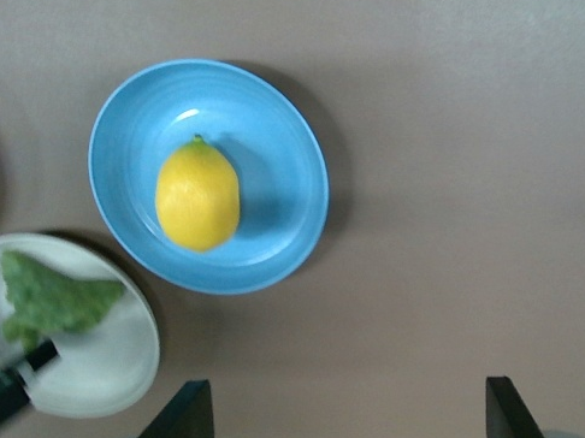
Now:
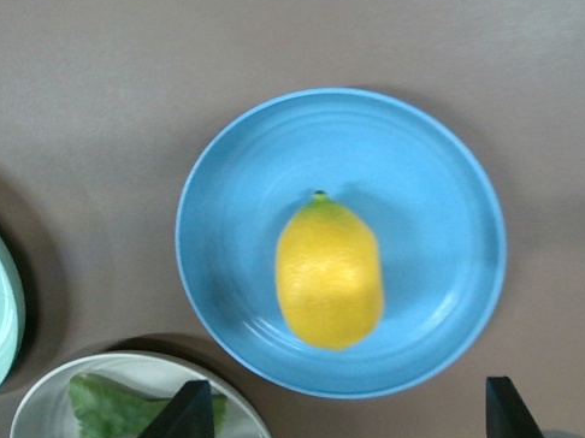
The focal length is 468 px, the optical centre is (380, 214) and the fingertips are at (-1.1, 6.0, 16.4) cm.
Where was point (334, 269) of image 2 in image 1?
[193, 192]
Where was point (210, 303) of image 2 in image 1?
[113, 208]
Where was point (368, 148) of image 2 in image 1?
[241, 109]
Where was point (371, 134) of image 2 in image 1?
[243, 98]
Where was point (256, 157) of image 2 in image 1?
[158, 102]
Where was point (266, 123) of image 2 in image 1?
[165, 78]
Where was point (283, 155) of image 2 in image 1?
[179, 104]
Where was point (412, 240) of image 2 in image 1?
[269, 182]
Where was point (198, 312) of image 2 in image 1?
[102, 213]
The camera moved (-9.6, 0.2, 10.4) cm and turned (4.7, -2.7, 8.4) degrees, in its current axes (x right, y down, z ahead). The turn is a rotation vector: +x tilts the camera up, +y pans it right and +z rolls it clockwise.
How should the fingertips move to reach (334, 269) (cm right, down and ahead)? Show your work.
Same point in image 1: (193, 192)
Lens distortion: small
With the camera's turn undone = (193, 192) rotated by (-4.7, 2.7, -8.4) degrees = (219, 256)
Shift in x = 219 - 334 = -115 px
Pixels from centre = 219 - 380 = -161 px
Depth = (focal length · move right - pixels from centre · move ahead) / shift = (468 · (-9.6) - (-161) · 10.4) / (-115) = (-4492.8 - (-1674.4)) / (-115) = -2818.4 / (-115) = 24.5 cm
Right of the camera = (x - centre x) · depth / focal length = (334 - 380) · 24.5 / 468 = -2.4 cm
Down from the camera = (y - centre y) · depth / focal length = (269 - 214) · 24.5 / 468 = 2.9 cm
Offset = (right, down, depth) - fingertips = (-2.4, 2.9, 24.5) - (-1.1, 6.0, 16.4) = (-1.3, -3.1, 8.1) cm
Would closing now pinch that exact spot? no
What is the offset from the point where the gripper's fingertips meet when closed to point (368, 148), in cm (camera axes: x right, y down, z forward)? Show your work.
Same point in image 1: (241, 109)
Lens distortion: small
With the camera's turn undone = (241, 109) rotated by (-4.7, 2.7, -8.4) degrees = (256, 169)
Shift in x = 256 - 368 = -112 px
Pixels from centre = 256 - 380 = -124 px
Depth = (focal length · move right - pixels from centre · move ahead) / shift = (468 · (-9.6) - (-124) · 10.4) / (-112) = (-4492.8 - (-1289.6)) / (-112) = -3203.2 / (-112) = 28.6 cm
Right of the camera = (x - centre x) · depth / focal length = (368 - 380) · 28.6 / 468 = -0.7 cm
Down from the camera = (y - centre y) · depth / focal length = (148 - 214) · 28.6 / 468 = -4.0 cm
Offset = (right, down, depth) - fingertips = (-0.7, -4.0, 28.6) - (-1.1, 6.0, 16.4) = (0.4, -10.0, 12.2) cm
Would closing now pinch that exact spot? no
